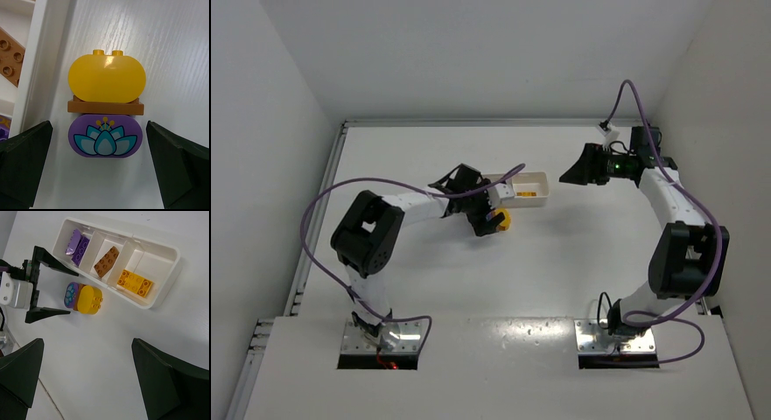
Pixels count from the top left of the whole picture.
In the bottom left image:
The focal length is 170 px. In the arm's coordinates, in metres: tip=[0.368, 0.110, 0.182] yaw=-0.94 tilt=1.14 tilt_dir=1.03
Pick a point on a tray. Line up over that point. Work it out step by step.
Tray: at (166, 250)
Where the gripper would land: (159, 341)
Offset right in the image ≈ 0.035 m
Offset up in the image ≈ 0.135 m
Image right, in the arm's axes = (cos(yaw), sin(yaw)) = (cos(-0.94), sin(-0.94)) = (0.590, -0.808)
Image up, in the arm's axes = (-sin(yaw), cos(yaw)) = (0.808, 0.590)
Move = offset right × image right + offset up × image up = 0.035 × (0.590, -0.808) + 0.135 × (0.808, 0.590) = (0.130, 0.051) m
New position = tip + move = (0.368, 0.110) + (0.130, 0.051) = (0.498, 0.161) m
Distance to move = √(0.130² + 0.051²) = 0.140 m
Lined up before moving (within 0.02 m)? 0.140 ≥ 0.02, so no
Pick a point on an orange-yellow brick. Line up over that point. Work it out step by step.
Orange-yellow brick: at (135, 282)
Where the gripper would land: (159, 341)
Offset right in the image ≈ -0.028 m
Offset up in the image ≈ 0.107 m
Image right, in the arm's axes = (cos(yaw), sin(yaw)) = (cos(-0.94), sin(-0.94)) = (0.590, -0.808)
Image up, in the arm's axes = (-sin(yaw), cos(yaw)) = (0.808, 0.590)
Move = offset right × image right + offset up × image up = -0.028 × (0.590, -0.808) + 0.107 × (0.808, 0.590) = (0.070, 0.086) m
New position = tip + move = (0.368, 0.110) + (0.070, 0.086) = (0.438, 0.196) m
Distance to move = √(0.070² + 0.086²) = 0.111 m
Lined up before moving (within 0.02 m)? 0.111 ≥ 0.02, so no
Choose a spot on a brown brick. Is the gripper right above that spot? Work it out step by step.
Brown brick: at (106, 258)
Where the gripper would land: (159, 341)
Offset right in the image ≈ -0.094 m
Offset up in the image ≈ 0.176 m
Image right, in the arm's axes = (cos(yaw), sin(yaw)) = (cos(-0.94), sin(-0.94)) = (0.590, -0.808)
Image up, in the arm's axes = (-sin(yaw), cos(yaw)) = (0.808, 0.590)
Move = offset right × image right + offset up × image up = -0.094 × (0.590, -0.808) + 0.176 × (0.808, 0.590) = (0.087, 0.180) m
New position = tip + move = (0.368, 0.110) + (0.087, 0.180) = (0.455, 0.290) m
Distance to move = √(0.087² + 0.180²) = 0.200 m
Lined up (within 0.02 m)? 0.200 ≥ 0.02, so no
